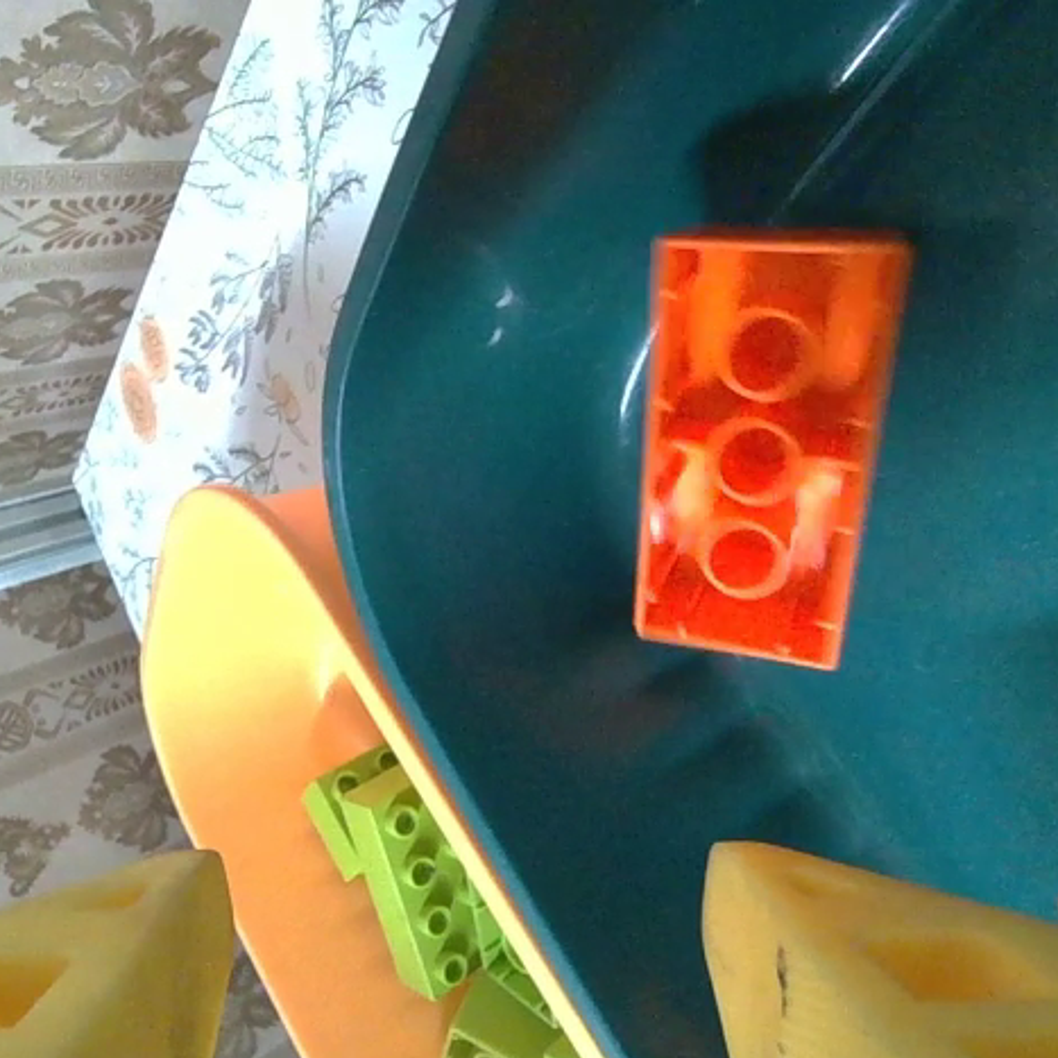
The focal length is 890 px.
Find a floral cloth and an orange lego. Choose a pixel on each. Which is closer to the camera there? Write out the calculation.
Floral cloth: pixel (211, 402), depth ≈ 33.7 cm
Orange lego: pixel (775, 327), depth ≈ 12.3 cm
Compare the depths: 12.3 < 33.7
Closer: orange lego
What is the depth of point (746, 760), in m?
0.17
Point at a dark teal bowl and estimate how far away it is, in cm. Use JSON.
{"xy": [986, 723], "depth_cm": 14.0}
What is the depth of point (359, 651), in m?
0.16
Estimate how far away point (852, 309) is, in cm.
11.8
